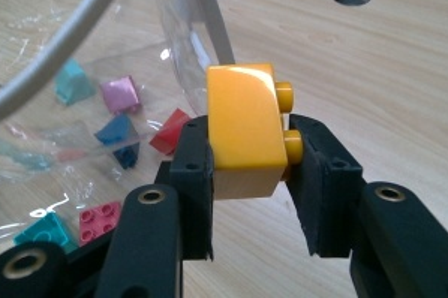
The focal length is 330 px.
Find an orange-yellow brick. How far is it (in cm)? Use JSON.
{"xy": [246, 128], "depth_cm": 9.0}
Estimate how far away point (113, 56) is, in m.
0.388
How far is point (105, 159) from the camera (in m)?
0.296
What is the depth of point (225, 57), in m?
0.197
